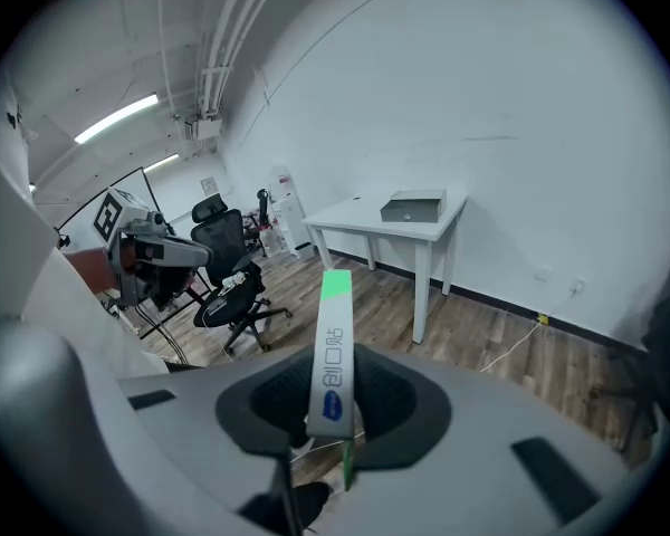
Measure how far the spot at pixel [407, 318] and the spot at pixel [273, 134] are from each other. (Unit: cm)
248.8 centimetres.
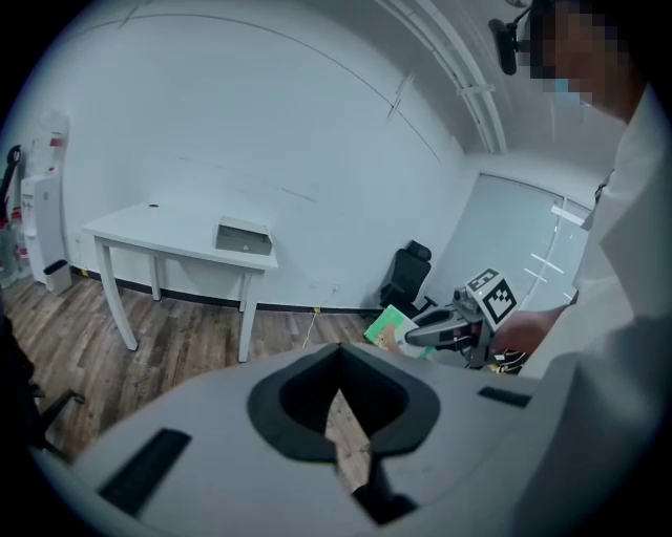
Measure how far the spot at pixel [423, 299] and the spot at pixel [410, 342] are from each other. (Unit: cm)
199.8 centimetres.
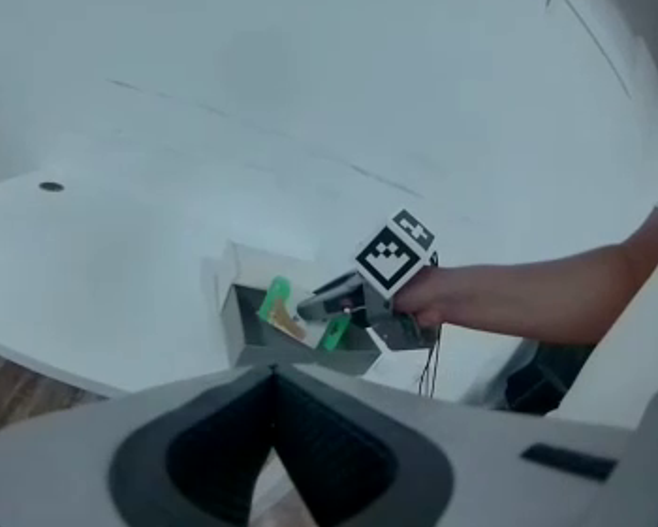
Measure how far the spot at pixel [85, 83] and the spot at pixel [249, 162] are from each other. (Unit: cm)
51.0 centimetres.
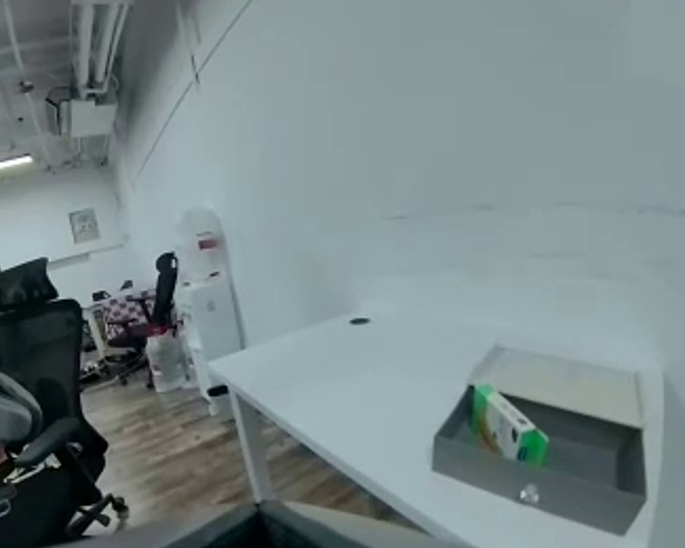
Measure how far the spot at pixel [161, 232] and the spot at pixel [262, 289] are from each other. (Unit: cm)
178.1 centimetres.
